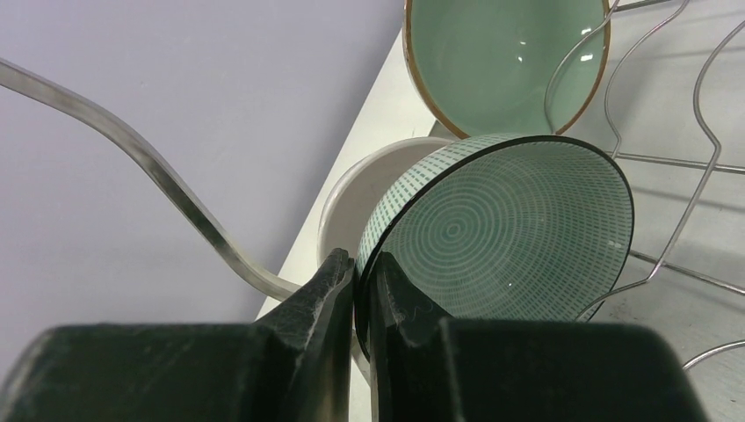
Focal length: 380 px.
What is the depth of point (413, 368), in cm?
4.6
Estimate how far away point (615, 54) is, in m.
0.251
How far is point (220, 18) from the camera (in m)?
0.529
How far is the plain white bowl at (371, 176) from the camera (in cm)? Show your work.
Real span ≈ 7.3 cm
Opposite edges: (317, 255), (414, 138)
Apparent span = √((414 − 317)² + (255 − 138)²) = 152 px
Depth = focal length × real span / apparent span = 380 × 7.3 / 152 = 18.2 cm
